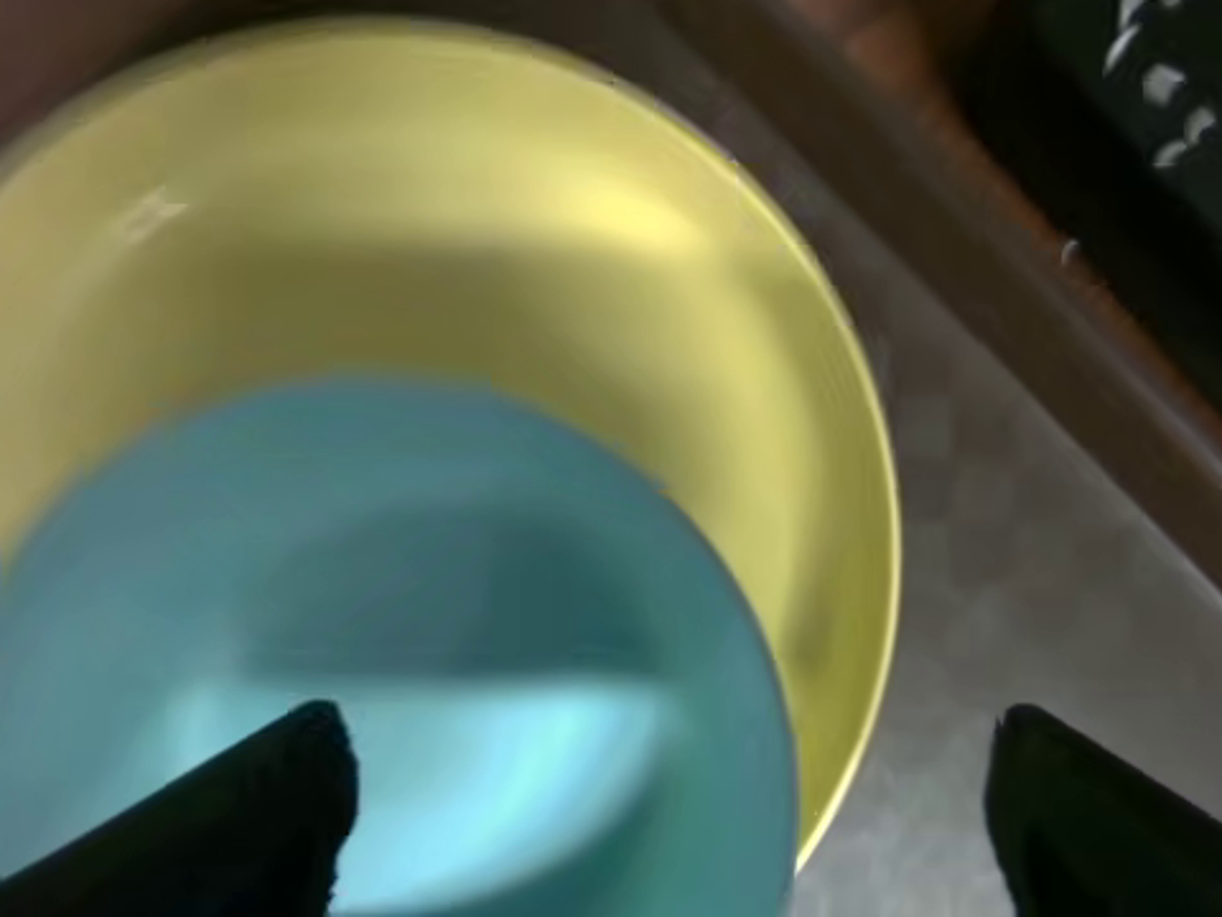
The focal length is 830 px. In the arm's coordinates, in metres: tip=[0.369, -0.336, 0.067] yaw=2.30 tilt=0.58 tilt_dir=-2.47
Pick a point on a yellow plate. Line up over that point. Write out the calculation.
Yellow plate: at (477, 230)
Where the gripper would land: (642, 673)
Gap right in the image ≈ -0.033 m
Gap up in the image ≈ 0.086 m
Image right, in the arm's axes = (cos(yaw), sin(yaw)) = (cos(2.30), sin(2.30)) = (-0.666, 0.746)
Image up, in the arm's axes = (-sin(yaw), cos(yaw)) = (-0.746, -0.666)
Move = gap right · image right + gap up · image up = -0.033 · (-0.666, 0.746) + 0.086 · (-0.746, -0.666) = (-0.042, -0.082) m
Target = tip + move = (0.369, -0.336) + (-0.042, -0.082) = (0.327, -0.418) m
Length of the move = √((-0.042)² + (-0.082)²) = 0.092 m
Already lined up (within 0.02 m)? 0.092 ≥ 0.02, so no
